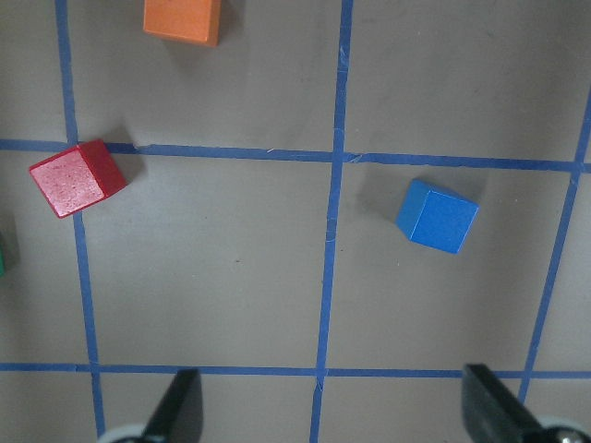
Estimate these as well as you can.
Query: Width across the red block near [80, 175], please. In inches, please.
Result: 2.5 in
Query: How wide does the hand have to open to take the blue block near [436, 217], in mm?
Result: 66 mm
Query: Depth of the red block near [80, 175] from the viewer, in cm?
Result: 35.5 cm
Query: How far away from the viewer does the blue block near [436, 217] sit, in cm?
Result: 37.4 cm
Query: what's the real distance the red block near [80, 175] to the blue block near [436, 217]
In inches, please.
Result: 11.9 in
